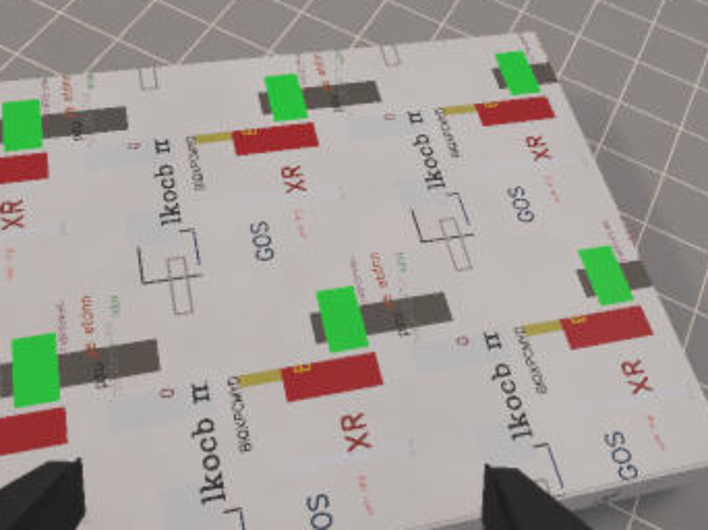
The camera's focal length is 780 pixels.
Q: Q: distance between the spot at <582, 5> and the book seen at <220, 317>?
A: 8.8 inches.
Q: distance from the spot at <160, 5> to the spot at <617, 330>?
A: 8.4 inches.
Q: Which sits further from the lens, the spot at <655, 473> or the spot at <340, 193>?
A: The spot at <340, 193>.
